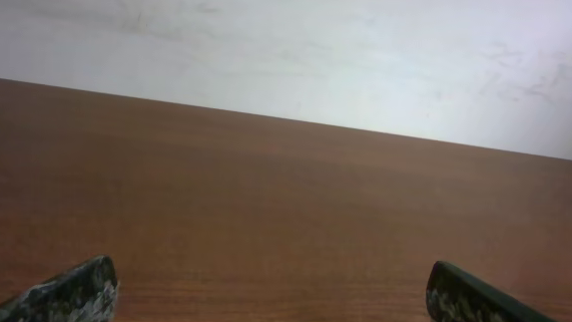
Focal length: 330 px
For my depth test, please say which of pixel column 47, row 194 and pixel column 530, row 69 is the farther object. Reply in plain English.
From the camera's viewpoint, the farther of pixel column 47, row 194 and pixel column 530, row 69 is pixel column 530, row 69.

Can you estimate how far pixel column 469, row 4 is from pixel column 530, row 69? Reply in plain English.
Taking depth into account, pixel column 530, row 69 and pixel column 469, row 4 are 19.7 cm apart.

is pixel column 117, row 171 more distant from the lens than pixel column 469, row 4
no

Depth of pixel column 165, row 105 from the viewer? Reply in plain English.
Pixel column 165, row 105 is at a depth of 58.2 cm.

